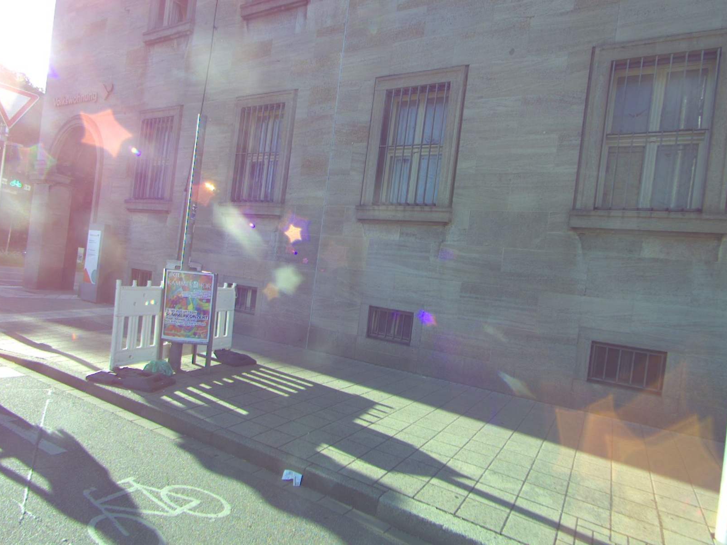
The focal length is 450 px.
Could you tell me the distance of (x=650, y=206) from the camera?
20.3ft

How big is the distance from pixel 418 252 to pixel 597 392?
3.13 meters

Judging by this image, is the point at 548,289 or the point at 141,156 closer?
the point at 548,289

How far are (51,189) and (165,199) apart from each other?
18.2 ft

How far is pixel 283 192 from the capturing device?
871cm

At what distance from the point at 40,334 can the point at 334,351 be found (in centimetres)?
496

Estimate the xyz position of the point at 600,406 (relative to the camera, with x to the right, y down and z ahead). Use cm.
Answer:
(307, 168, 598)

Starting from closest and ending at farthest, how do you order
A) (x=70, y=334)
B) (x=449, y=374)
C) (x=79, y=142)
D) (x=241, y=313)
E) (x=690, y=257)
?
(x=690, y=257), (x=449, y=374), (x=70, y=334), (x=241, y=313), (x=79, y=142)

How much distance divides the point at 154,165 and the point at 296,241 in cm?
509

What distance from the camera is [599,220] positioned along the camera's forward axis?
610 centimetres

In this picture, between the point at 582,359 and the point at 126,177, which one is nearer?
the point at 582,359

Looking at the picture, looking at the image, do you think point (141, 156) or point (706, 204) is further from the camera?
point (141, 156)

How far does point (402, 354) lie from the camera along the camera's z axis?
24.0ft

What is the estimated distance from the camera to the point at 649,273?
5884mm

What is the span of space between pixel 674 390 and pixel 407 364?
137 inches

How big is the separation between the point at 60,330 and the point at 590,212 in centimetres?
873

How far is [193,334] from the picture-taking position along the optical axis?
553cm

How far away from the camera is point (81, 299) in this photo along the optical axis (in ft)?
37.9

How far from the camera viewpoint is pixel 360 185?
793 cm

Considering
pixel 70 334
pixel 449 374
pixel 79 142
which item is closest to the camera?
pixel 449 374

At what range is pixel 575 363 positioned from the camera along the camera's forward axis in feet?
20.2

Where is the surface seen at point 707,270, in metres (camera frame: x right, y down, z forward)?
(4.12, -0.01, 5.63)

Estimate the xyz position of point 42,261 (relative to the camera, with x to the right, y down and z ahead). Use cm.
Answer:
(-971, -33, 1305)
